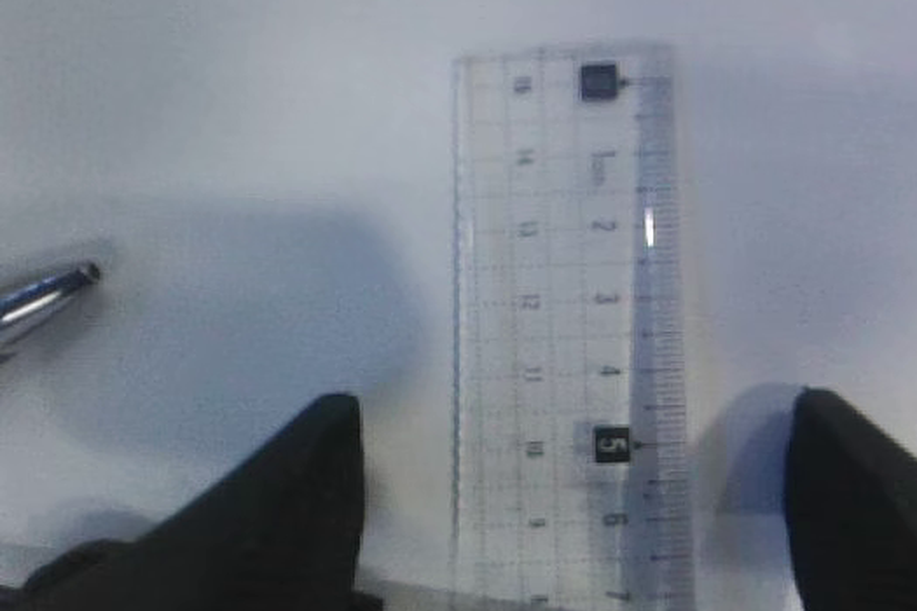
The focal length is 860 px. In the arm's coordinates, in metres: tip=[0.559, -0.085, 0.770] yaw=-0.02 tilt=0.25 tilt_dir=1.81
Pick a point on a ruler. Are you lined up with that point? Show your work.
Ruler: pixel (572, 500)
Where the gripper would land: (576, 450)
Gap right in the image ≈ -0.001 m
Gap up in the image ≈ -0.007 m
Image right, in the arm's axes = (cos(yaw), sin(yaw)) = (cos(-0.02), sin(-0.02)) = (1.000, -0.020)
Image up, in the arm's axes = (-sin(yaw), cos(yaw)) = (0.020, 1.000)
Move = gap right × image right + gap up × image up = -0.001 × (1.000, -0.020) + (-0.007) × (0.020, 1.000) = (-0.001, -0.007) m
New position = tip + move = (0.559, -0.085) + (-0.001, -0.007) = (0.558, -0.092) m
Distance to move = √((-0.001)² + (-0.007)²) = 0.007 m
Lined up (within 0.02 m)? 0.007 < 0.02, so yes
